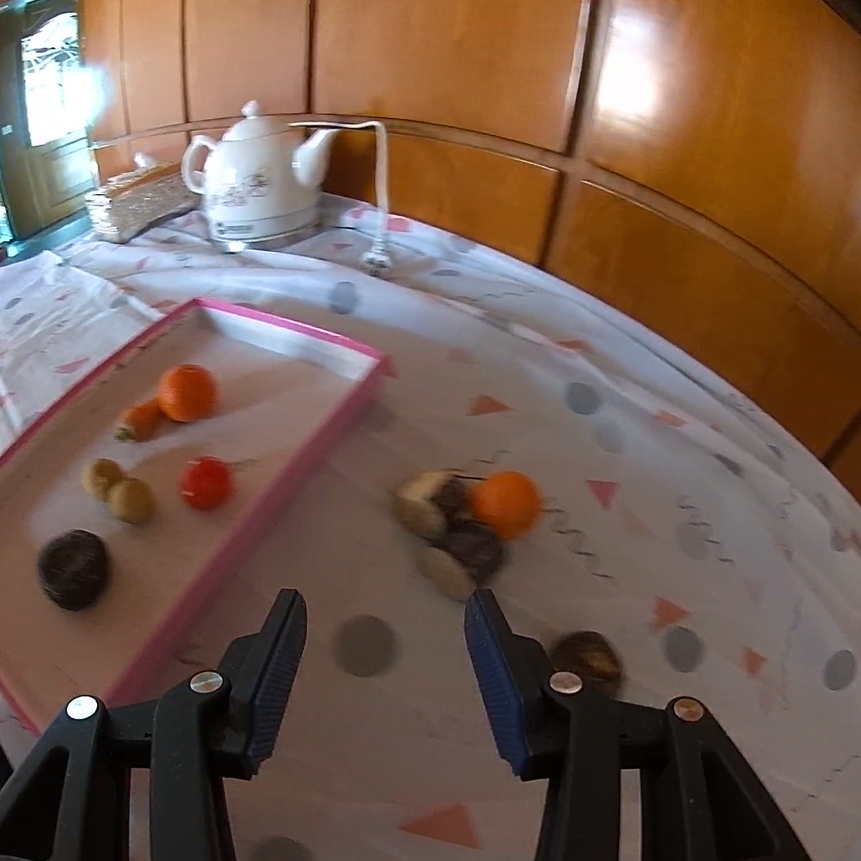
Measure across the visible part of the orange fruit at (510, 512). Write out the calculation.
Actual size ≈ 3.5 cm
Edge pixels: (492, 476), (521, 534)
Size in the image = √((521 - 492)² + (534 - 476)²) = 65 px
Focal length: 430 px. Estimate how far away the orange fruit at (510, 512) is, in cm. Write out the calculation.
Depth = focal length · actual size / size in the image = 430 · 3.5 / 65 = 23.2 cm
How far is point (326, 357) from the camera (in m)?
0.304
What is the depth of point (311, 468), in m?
0.252
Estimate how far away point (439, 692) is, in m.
0.187
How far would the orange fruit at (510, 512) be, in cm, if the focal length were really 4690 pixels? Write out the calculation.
Depth = focal length · actual size / size in the image = 4690 · 3.5 / 65 = 252.5 cm
